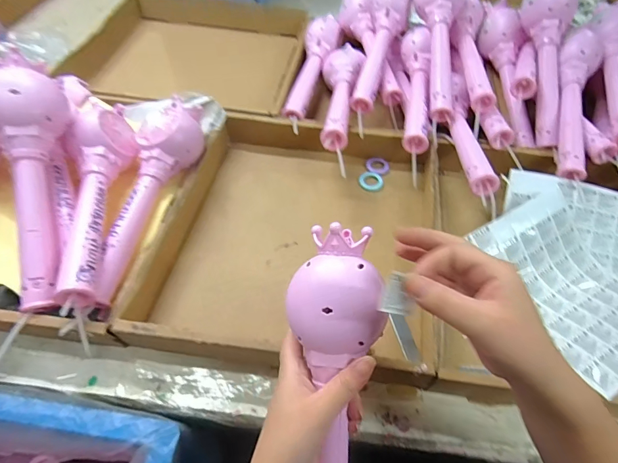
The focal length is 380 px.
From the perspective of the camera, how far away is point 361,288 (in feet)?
1.002

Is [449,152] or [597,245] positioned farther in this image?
[449,152]

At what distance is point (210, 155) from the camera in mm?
603

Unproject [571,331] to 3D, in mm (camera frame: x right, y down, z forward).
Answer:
(308, 118, 418)

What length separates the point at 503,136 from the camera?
55.8 cm

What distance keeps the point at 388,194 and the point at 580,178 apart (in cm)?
27.7

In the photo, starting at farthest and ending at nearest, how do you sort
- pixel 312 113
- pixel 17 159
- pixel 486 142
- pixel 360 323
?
pixel 312 113, pixel 486 142, pixel 17 159, pixel 360 323

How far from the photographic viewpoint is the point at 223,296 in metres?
0.497

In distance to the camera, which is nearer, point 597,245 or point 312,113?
point 597,245

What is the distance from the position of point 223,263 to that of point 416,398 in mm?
296

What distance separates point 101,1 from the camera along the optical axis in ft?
3.199

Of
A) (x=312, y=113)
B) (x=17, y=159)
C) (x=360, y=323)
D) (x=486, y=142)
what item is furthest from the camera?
(x=312, y=113)

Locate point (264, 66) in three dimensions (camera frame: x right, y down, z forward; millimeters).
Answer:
(-96, -374, 885)

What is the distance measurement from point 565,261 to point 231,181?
500 mm

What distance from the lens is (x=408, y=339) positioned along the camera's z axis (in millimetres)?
449

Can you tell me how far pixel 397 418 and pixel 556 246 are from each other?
320 mm

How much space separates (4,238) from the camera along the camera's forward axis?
0.511m

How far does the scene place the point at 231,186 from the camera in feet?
1.992

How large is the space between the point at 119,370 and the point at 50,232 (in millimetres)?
176

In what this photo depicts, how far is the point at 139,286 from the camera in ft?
1.533

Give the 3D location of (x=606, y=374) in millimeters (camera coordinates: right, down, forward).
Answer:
(310, 149, 368)

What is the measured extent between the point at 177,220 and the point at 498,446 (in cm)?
47.0

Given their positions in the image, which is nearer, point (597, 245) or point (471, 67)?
point (597, 245)
